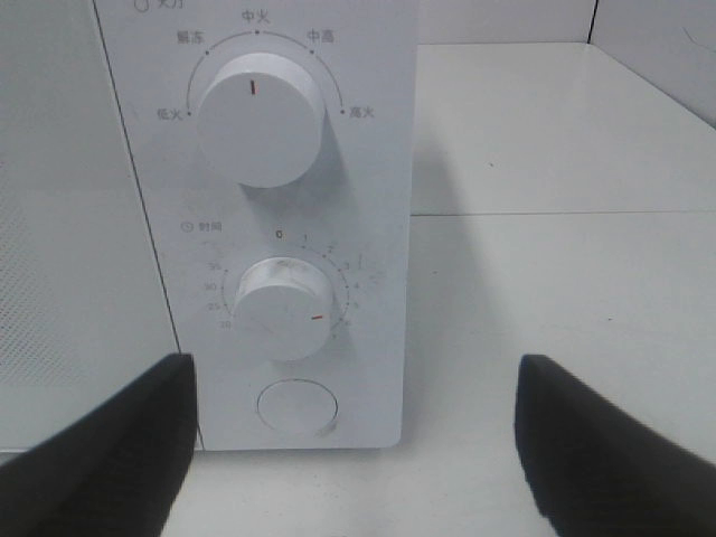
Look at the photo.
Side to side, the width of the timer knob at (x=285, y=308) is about 3.5 cm.
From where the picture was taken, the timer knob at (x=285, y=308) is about 19.9 cm away.
